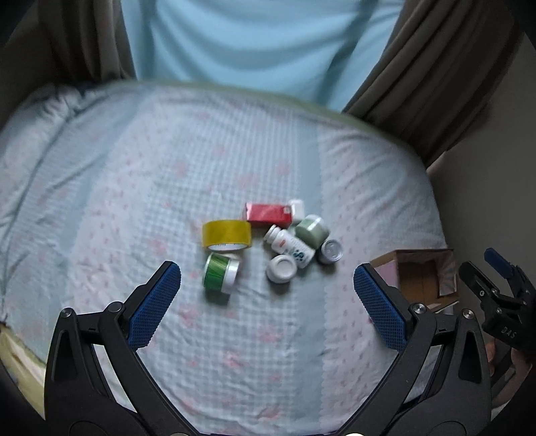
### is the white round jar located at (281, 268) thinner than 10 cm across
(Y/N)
Y

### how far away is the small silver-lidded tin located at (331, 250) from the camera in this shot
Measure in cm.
45.5

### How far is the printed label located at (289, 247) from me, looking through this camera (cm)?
43.2

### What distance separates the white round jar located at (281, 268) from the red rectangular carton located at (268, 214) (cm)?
12.1

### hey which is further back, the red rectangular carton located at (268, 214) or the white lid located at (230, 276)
red rectangular carton

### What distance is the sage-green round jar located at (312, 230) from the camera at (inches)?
17.5

